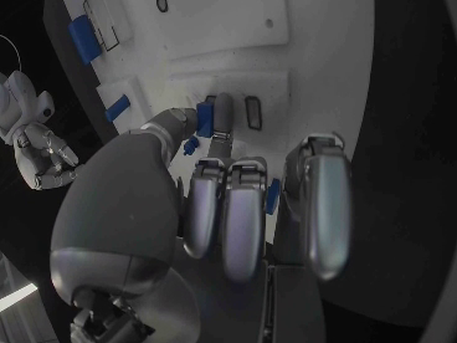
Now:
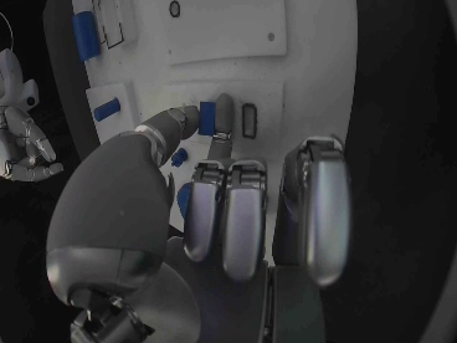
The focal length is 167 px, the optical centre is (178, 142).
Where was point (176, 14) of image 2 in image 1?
[165, 8]
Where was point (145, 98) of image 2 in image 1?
[152, 92]
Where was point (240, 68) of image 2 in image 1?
[240, 58]
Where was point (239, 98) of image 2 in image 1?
[240, 92]
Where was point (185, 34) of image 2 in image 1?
[177, 29]
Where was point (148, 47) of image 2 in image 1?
[145, 43]
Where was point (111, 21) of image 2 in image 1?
[103, 25]
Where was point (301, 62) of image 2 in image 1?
[307, 48]
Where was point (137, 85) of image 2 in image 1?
[141, 79]
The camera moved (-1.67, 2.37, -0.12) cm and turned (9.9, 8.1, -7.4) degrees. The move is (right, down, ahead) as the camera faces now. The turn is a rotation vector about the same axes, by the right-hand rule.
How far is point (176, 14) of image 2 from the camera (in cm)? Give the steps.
Match in image 1: (165, 8)
Lens distortion: too large to triangulate
Depth by eye: about 12.9 cm
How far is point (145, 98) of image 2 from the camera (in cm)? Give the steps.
Match in image 1: (152, 92)
Lens distortion: too large to triangulate
Depth by eye: about 21.0 cm
